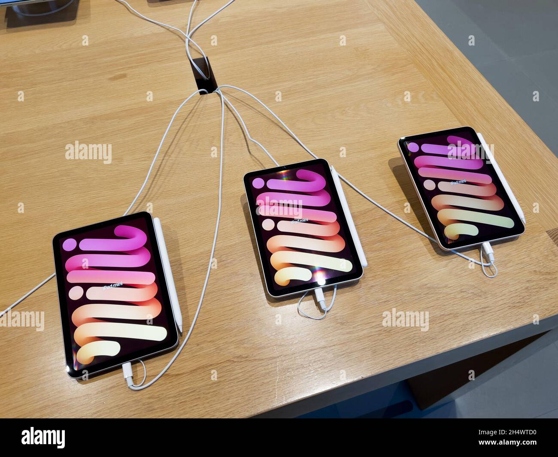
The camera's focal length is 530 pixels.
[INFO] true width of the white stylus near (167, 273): 0.9 cm
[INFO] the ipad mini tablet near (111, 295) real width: 14.0 cm
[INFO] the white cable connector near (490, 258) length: 5.1 cm
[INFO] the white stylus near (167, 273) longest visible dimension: 15.5 cm
